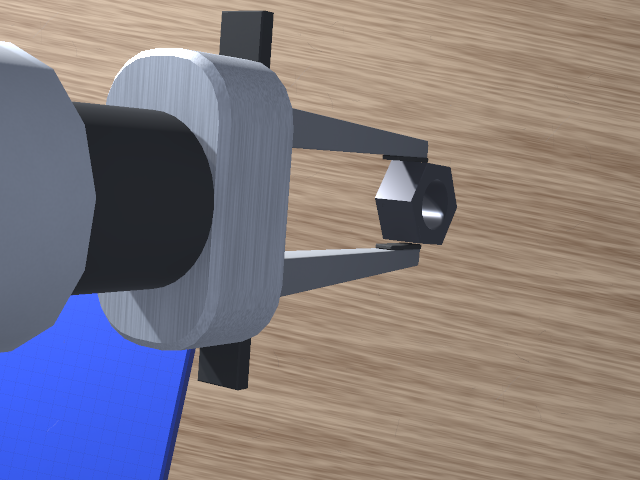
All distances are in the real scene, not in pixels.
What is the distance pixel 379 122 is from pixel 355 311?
23.3 centimetres

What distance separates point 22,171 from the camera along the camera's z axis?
0.818ft

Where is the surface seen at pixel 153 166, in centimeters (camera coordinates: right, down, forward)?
(-4.4, -2.0, 30.1)

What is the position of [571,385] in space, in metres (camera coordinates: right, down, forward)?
(0.301, 0.174, 1.355)

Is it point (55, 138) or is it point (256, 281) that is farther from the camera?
point (256, 281)

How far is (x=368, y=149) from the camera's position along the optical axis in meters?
0.414

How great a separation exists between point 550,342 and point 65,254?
115.4 cm

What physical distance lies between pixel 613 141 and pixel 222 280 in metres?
1.129

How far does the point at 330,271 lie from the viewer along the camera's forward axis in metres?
0.401

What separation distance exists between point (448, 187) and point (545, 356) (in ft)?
3.075

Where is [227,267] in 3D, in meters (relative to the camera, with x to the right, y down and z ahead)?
(-0.027, 0.008, 0.327)

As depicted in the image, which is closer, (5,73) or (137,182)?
(5,73)

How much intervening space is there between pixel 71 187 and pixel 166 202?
0.046 meters

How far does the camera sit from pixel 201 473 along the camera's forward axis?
134.9cm

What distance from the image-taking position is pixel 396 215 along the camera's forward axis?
0.447m

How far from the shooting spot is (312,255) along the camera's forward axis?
394 millimetres

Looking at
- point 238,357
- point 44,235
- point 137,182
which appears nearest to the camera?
point 44,235

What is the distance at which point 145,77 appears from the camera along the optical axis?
338 mm

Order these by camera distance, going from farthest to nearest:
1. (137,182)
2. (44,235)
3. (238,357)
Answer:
(238,357) → (137,182) → (44,235)

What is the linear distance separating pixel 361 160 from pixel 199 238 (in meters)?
1.069

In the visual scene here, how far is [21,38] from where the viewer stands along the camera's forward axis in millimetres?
1394

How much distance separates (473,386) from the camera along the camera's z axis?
4.448 feet
